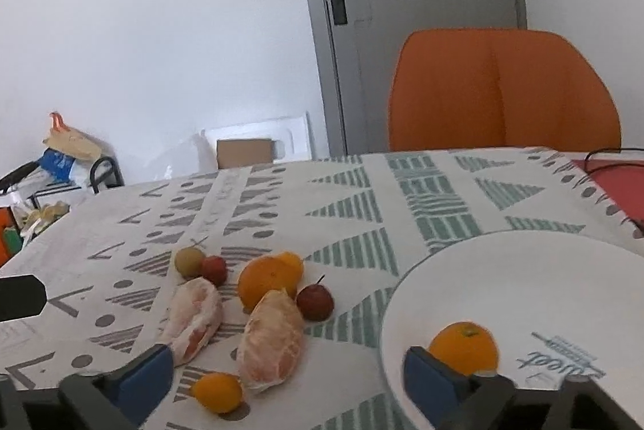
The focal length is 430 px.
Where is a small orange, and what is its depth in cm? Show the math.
Position in the image: (266, 274)
Edge pixels: (237, 289), (296, 271)
Apparent span = √((296 - 237)² + (289 - 271)²) = 62 px
Actual span ≈ 4.3 cm
Depth = focal length · actual span / apparent span = 430 · 4.3 / 62 = 29.8 cm
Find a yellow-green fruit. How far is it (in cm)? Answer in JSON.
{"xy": [190, 259], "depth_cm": 35.6}
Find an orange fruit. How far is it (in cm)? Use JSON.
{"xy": [463, 346], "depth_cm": 19.3}
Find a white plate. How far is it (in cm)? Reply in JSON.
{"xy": [561, 303], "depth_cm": 23.7}
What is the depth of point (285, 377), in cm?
23.8
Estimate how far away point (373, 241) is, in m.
0.355
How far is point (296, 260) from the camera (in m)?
0.329
